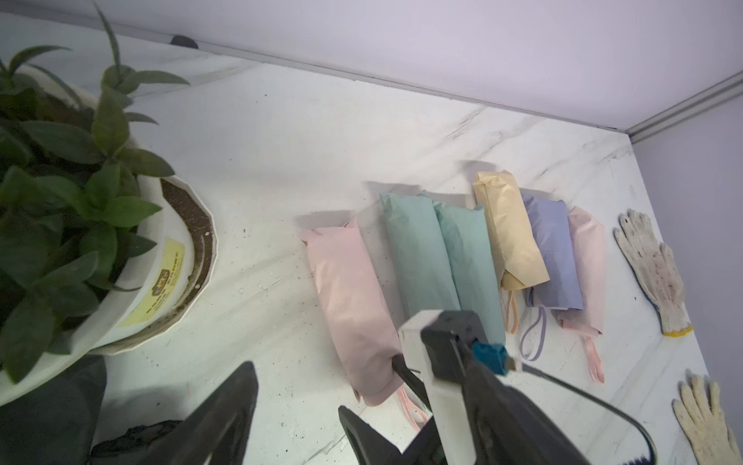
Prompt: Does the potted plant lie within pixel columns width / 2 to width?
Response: No.

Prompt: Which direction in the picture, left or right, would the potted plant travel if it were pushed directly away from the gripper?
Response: Left.

